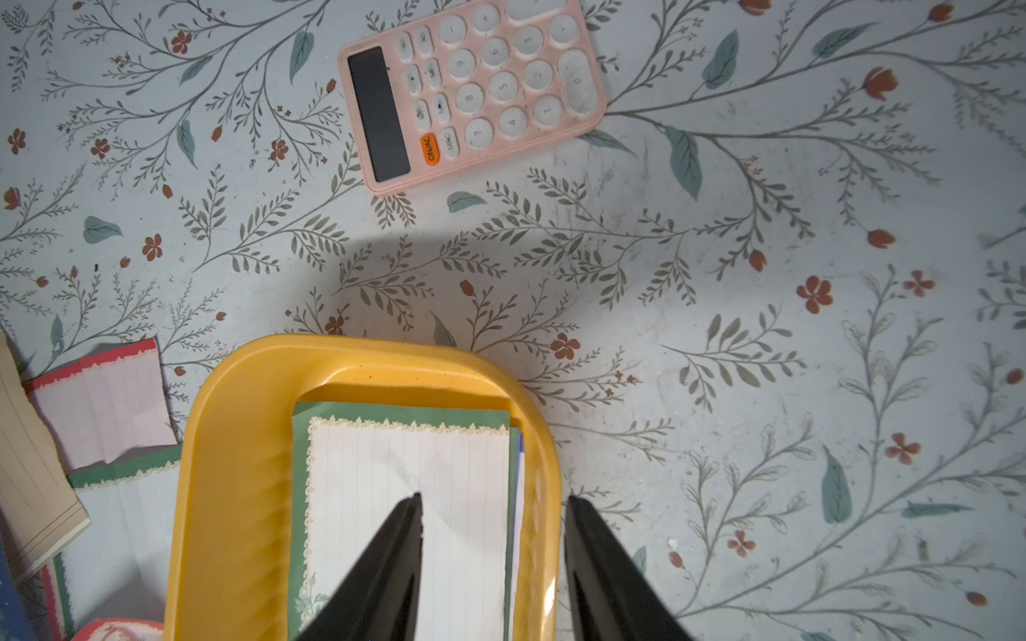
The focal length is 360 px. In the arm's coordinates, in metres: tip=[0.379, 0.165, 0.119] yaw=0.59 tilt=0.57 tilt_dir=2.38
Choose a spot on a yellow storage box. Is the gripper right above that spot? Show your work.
Yellow storage box: at (233, 455)
Going straight down, the gripper lands at: (526, 432)
Error right in the picture ≈ -0.141 m
Error up in the picture ≈ -0.006 m
Picture right, in the arm's axes = (cos(yaw), sin(yaw)) = (cos(0.59), sin(0.59)) = (0.831, 0.556)
Picture up, in the arm's axes = (-sin(yaw), cos(yaw)) = (-0.556, 0.831)
Move = error right × picture right + error up × picture up = -0.141 × (0.831, 0.556) + (-0.006) × (-0.556, 0.831) = (-0.114, -0.083) m
Target = tip + move = (0.379, 0.165) + (-0.114, -0.083) = (0.265, 0.082) m
Length of the move = √((-0.114)² + (-0.083)²) = 0.141 m
Lined up (within 0.02 m)? 0.141 ≥ 0.02, so no
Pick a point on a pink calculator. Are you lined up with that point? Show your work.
Pink calculator: at (472, 89)
Going straight down, the gripper lands at: (526, 432)
Error right in the picture ≈ -0.028 m
Error up in the picture ≈ 0.177 m
Picture right, in the arm's axes = (cos(yaw), sin(yaw)) = (cos(0.59), sin(0.59)) = (0.831, 0.556)
Picture up, in the arm's axes = (-sin(yaw), cos(yaw)) = (-0.556, 0.831)
Move = error right × picture right + error up × picture up = -0.028 × (0.831, 0.556) + 0.177 × (-0.556, 0.831) = (-0.122, 0.132) m
Target = tip + move = (0.379, 0.165) + (-0.122, 0.132) = (0.257, 0.297) m
Length of the move = √((-0.122)² + 0.132²) = 0.180 m
Lined up (within 0.02 m)? 0.180 ≥ 0.02, so no
